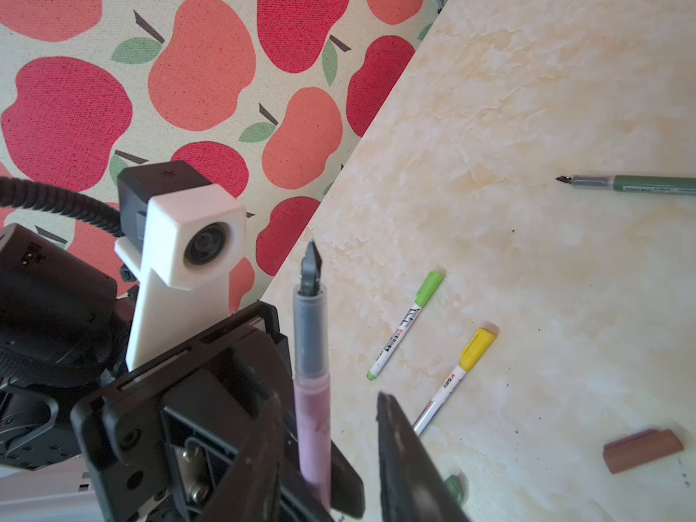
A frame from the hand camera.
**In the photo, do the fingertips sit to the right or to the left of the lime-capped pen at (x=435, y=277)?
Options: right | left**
left

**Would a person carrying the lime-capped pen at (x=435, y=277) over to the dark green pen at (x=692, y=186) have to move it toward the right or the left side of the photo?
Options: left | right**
right

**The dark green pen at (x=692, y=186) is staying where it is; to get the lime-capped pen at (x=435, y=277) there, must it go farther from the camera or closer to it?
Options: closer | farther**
closer

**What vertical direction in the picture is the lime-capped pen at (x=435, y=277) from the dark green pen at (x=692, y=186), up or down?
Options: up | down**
down

